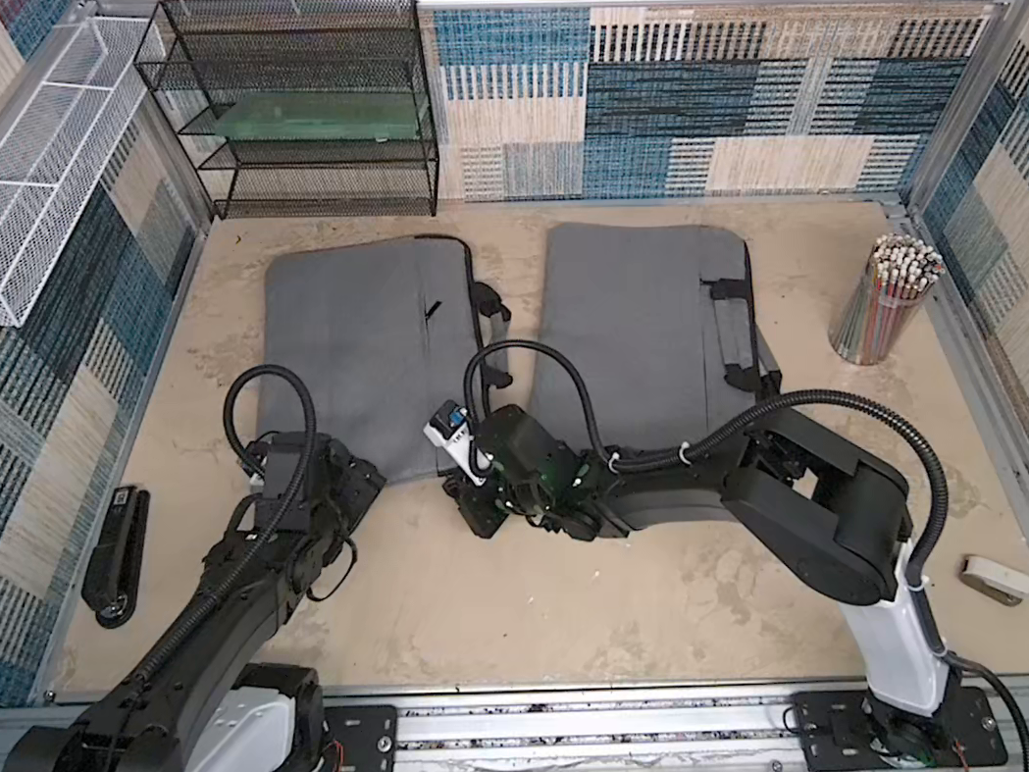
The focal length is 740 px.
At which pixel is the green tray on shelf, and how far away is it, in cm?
(324, 118), 95.1 cm
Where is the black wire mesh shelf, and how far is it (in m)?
(288, 105), 0.996 m
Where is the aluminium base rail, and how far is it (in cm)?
(599, 768), 74.3 cm
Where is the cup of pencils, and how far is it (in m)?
(900, 271), 0.900 m
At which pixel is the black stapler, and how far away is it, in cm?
(128, 524), 87.6 cm
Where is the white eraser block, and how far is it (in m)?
(1003, 584), 0.817 m
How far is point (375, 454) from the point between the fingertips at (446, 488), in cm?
10.1
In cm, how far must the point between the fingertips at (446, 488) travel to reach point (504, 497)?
14.3
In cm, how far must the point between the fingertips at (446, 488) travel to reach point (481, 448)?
20.6
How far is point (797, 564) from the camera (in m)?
0.54
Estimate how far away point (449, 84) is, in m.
1.10
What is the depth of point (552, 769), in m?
0.74
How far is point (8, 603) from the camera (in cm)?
80.2
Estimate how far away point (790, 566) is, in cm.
54.4
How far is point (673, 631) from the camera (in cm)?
82.3
